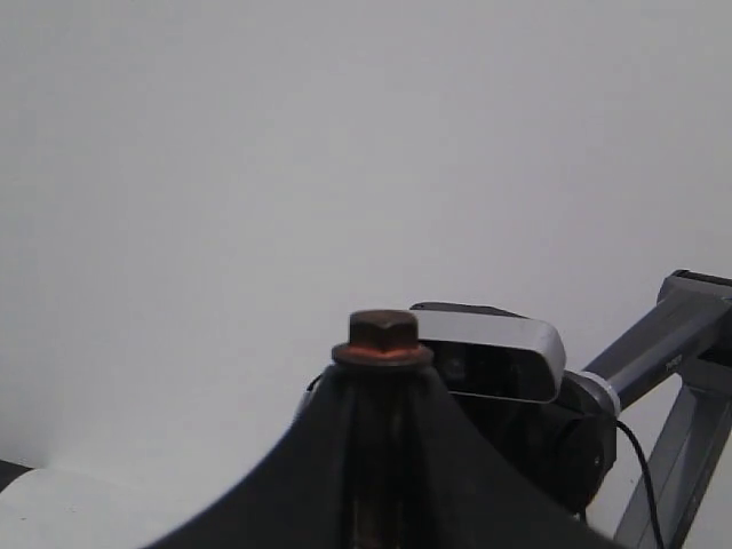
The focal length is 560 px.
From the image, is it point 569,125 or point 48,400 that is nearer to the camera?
point 569,125

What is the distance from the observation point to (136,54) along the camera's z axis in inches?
25.38

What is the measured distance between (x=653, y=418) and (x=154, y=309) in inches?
22.58

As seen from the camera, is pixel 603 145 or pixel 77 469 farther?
pixel 77 469

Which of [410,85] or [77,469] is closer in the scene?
[410,85]

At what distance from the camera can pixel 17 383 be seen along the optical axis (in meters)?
0.724

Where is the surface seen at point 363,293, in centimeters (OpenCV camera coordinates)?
(-0.4, 5.0, 65.1)

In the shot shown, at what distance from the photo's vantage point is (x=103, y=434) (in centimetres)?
71.9

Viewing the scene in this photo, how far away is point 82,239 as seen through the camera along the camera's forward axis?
68.6 centimetres

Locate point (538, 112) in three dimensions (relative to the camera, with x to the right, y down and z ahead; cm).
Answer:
(18.1, -14.5, 59.9)

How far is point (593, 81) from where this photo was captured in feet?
1.925

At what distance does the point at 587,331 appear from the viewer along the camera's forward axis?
2.050 ft

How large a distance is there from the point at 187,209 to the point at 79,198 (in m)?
0.133

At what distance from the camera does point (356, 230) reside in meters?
0.643

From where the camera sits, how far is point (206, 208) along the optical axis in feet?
2.170

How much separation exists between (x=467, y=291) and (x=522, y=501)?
57.1cm

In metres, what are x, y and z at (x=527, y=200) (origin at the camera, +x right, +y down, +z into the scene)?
(0.174, -0.054, 0.613)

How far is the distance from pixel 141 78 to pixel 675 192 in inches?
23.46

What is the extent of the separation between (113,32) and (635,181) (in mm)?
595

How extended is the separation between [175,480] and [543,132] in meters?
0.607

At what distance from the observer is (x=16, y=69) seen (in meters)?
0.665
